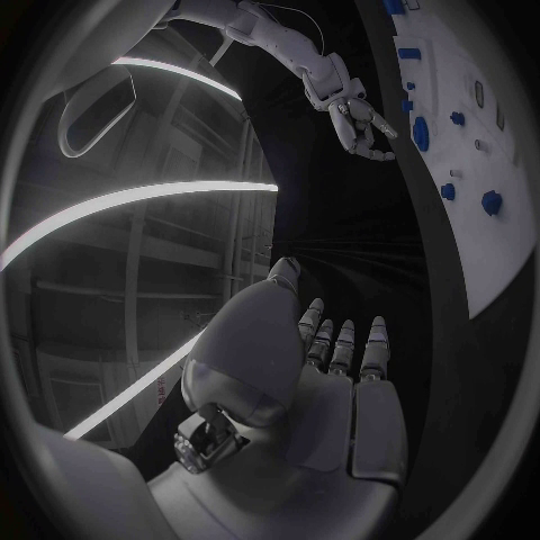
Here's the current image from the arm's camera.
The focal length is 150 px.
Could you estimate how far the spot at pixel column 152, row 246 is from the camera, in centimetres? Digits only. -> 165.2
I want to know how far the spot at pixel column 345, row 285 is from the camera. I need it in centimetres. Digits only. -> 88.6
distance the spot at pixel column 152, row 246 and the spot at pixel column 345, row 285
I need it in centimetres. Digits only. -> 221.3
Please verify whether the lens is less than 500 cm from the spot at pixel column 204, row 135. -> Yes
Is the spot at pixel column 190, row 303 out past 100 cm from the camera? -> Yes
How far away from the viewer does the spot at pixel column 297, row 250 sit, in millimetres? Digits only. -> 1305
